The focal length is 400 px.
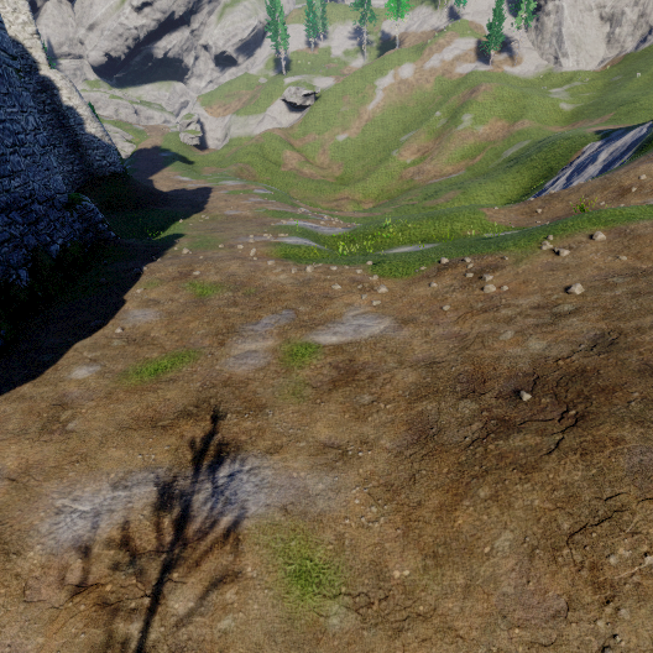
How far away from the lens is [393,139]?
207ft

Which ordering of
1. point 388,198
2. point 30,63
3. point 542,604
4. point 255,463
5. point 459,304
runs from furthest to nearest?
1. point 388,198
2. point 30,63
3. point 459,304
4. point 255,463
5. point 542,604

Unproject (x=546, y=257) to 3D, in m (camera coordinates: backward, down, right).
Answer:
(-10.39, -1.83, 5.86)

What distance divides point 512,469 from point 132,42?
10070 centimetres

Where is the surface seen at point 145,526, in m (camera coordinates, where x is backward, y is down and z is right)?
(-5.76, 2.87, -2.59)

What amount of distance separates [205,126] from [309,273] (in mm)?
77083

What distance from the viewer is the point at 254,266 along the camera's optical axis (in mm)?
14434

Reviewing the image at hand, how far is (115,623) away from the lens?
479 centimetres

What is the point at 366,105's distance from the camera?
68577 mm

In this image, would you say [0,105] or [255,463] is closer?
[255,463]

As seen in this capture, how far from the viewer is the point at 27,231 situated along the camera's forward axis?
13.5 m

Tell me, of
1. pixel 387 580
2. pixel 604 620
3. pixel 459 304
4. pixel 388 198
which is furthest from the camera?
pixel 388 198

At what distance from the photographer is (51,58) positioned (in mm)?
81090

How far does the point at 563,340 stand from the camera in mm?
7045

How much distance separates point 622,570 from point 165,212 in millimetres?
33043

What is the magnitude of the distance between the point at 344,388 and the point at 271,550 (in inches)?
132

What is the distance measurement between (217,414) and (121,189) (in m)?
31.9

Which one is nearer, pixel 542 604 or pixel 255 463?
pixel 542 604

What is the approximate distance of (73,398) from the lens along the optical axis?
327 inches

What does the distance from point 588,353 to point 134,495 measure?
762 centimetres

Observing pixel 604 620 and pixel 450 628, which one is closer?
pixel 604 620

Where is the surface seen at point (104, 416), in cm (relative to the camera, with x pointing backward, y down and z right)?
(-780, 174, -429)

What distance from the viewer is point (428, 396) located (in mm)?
7101
